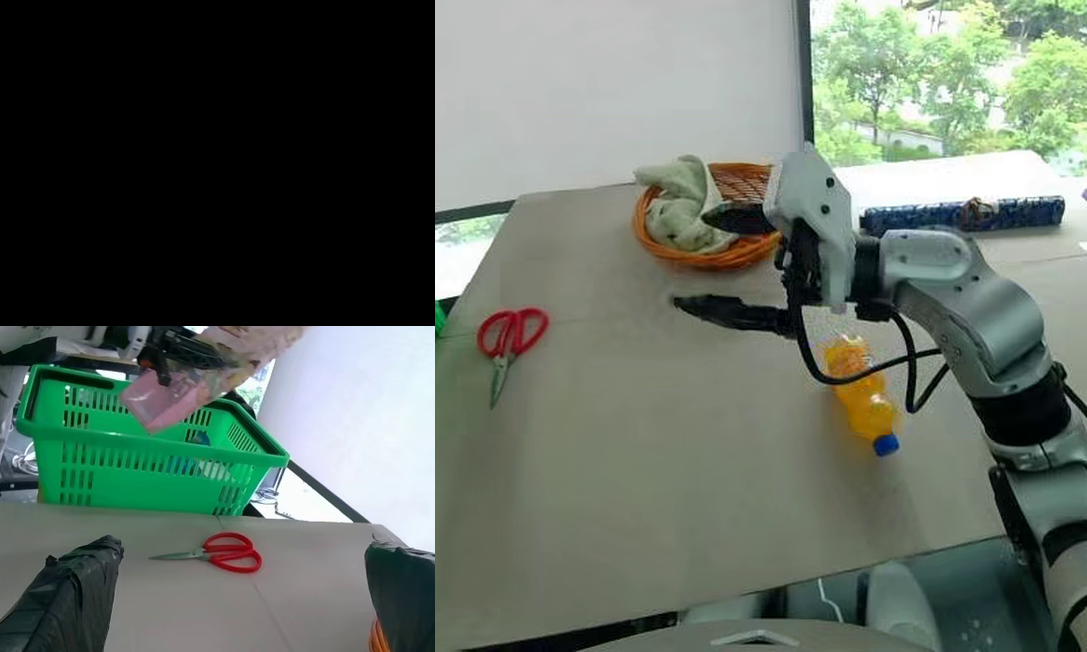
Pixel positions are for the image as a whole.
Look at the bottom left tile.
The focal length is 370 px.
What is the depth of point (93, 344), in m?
0.343
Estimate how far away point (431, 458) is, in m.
0.807
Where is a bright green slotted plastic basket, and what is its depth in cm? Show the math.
Location: (143, 457)
Opposite edges: (17, 429), (272, 468)
Apparent size = √((272 − 17)² + (468 − 429)²) = 258 px
Actual size ≈ 36.8 cm
Distance from the camera = focal length × actual size ÷ apparent size = 370 × 36.8 ÷ 258 = 52.8 cm
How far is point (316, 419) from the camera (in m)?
1.094
